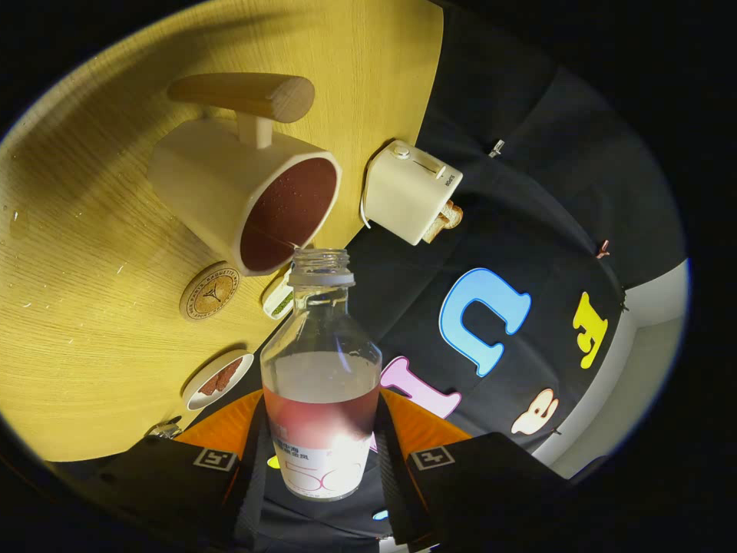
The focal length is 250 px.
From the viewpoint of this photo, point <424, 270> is 736 millimeters away.
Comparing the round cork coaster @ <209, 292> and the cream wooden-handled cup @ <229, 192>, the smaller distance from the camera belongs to the cream wooden-handled cup.
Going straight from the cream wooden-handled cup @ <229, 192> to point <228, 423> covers 114 millimeters.
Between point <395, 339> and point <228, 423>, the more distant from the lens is point <395, 339>.
